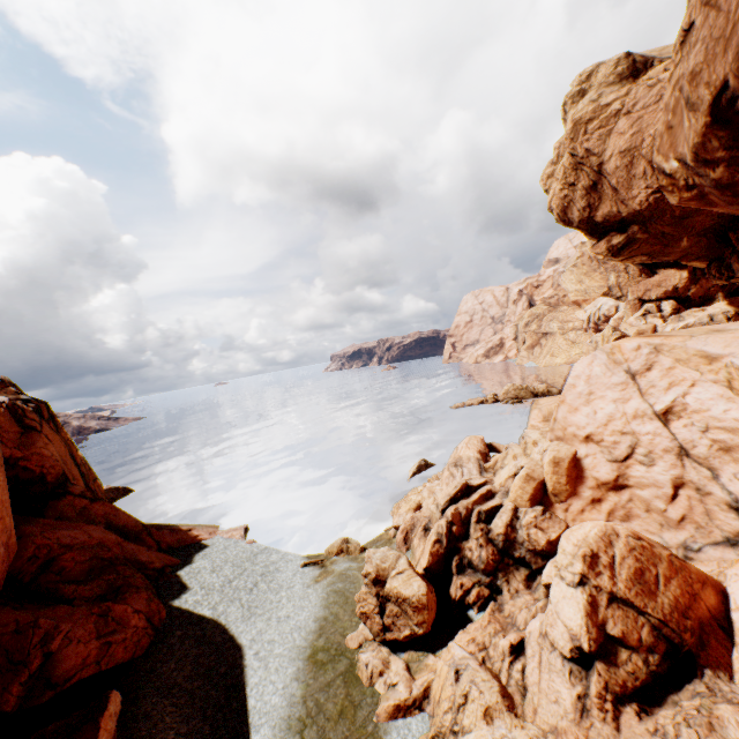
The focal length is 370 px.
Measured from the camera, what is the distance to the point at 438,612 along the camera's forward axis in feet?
51.0

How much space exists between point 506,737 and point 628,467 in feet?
31.2

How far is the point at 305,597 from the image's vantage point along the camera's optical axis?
18.0 meters

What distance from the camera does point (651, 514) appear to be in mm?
13258

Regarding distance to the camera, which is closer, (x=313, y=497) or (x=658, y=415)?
(x=658, y=415)

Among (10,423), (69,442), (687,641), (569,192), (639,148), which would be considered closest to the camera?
(687,641)

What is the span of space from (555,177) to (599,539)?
4624 centimetres

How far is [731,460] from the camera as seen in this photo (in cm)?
1134

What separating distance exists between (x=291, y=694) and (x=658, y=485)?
14760 millimetres

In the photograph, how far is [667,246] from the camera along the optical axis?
37750 millimetres

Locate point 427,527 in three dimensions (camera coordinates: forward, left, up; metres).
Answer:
(19.27, -3.04, -8.22)

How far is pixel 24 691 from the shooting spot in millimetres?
11758

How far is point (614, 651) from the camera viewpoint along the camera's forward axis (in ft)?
29.8

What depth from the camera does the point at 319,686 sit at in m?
13.0

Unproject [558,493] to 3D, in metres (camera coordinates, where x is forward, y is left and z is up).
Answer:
(15.44, -7.89, -5.19)

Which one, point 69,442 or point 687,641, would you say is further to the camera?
point 69,442

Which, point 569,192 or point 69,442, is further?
point 569,192

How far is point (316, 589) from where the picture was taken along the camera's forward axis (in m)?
18.7

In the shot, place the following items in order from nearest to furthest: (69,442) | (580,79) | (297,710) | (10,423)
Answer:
(297,710), (10,423), (69,442), (580,79)

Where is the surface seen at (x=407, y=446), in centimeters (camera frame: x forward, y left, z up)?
(4403, -447, -915)

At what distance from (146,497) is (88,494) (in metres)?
20.1

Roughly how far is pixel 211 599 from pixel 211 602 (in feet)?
0.67

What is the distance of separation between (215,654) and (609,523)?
1538cm
